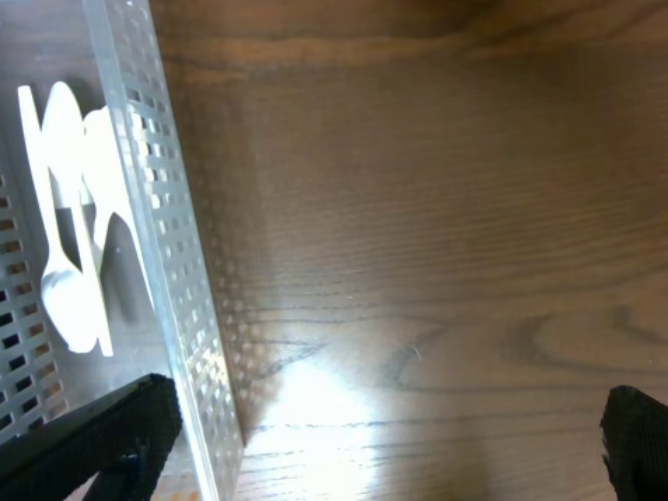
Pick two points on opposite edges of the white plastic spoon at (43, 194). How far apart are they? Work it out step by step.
Actual size ≈ 16.6 cm
Edges: (21, 87), (76, 351)
Size in pixels = √((76 − 21)² + (351 − 87)²) = 270 px
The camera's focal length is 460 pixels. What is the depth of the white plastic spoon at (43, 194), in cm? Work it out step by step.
Depth = focal length × actual size ÷ size in pixels = 460 × 16.6 ÷ 270 = 28.3 cm
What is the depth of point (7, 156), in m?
0.274
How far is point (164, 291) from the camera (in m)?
0.211
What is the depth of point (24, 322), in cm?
27.4
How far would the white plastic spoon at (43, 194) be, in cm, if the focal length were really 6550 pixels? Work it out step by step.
Depth = focal length × actual size ÷ size in pixels = 6550 × 16.6 ÷ 270 = 402.7 cm
